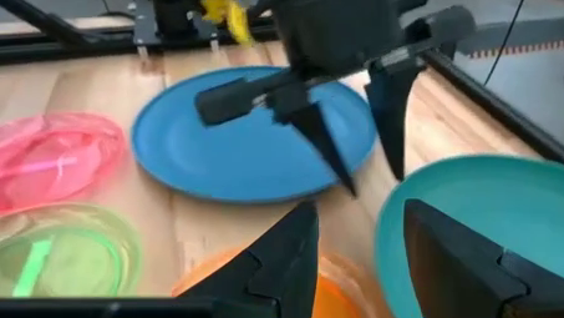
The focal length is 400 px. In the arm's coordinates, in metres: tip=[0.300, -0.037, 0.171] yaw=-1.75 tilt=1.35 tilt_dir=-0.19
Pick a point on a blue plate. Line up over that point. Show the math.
Blue plate: pixel (249, 142)
Going straight down, the gripper lands: below the picture
Offset right in the picture ≈ -0.086 m
Offset up in the picture ≈ 0.277 m
Picture right, in the arm's axes = (cos(yaw), sin(yaw)) = (cos(-1.75), sin(-1.75)) = (-0.178, -0.984)
Picture up, in the arm's axes = (-sin(yaw), cos(yaw)) = (0.984, -0.178)
Move = offset right · picture right + offset up · picture up = -0.086 · (-0.178, -0.984) + 0.277 · (0.984, -0.178) = (0.288, 0.035) m
Goal = tip + move = (0.300, -0.037) + (0.288, 0.035) = (0.588, -0.002) m
Length of the move = √(0.288² + 0.035²) = 0.290 m
Lined up to begin with (within 0.02 m)? 0.290 ≥ 0.02, so no
